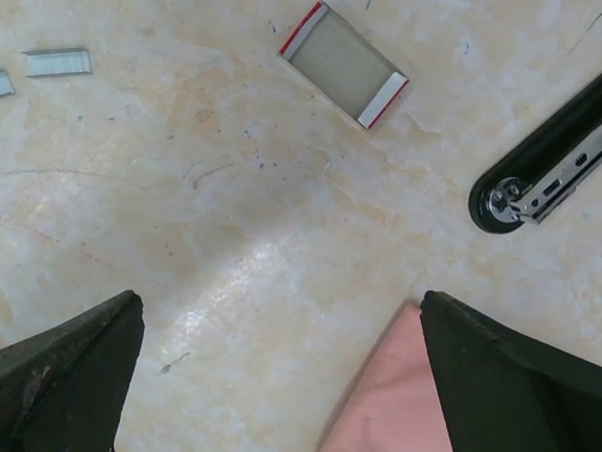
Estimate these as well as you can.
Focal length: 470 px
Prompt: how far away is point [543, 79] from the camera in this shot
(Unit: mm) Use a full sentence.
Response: The range from the camera to point [543, 79] is 294 millimeters.

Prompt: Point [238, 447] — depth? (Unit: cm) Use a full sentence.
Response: The distance between the lens and point [238, 447] is 31.2 centimeters.

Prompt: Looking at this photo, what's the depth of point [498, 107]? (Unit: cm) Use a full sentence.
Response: Point [498, 107] sits 29.3 centimeters from the camera.

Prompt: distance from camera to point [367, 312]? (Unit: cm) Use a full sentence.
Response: The z-distance from the camera to point [367, 312] is 30.6 centimeters.

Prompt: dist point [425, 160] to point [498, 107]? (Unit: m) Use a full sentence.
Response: A string stretched from point [425, 160] to point [498, 107] would measure 0.056 meters.

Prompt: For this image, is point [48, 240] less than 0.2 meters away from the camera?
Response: Nope.

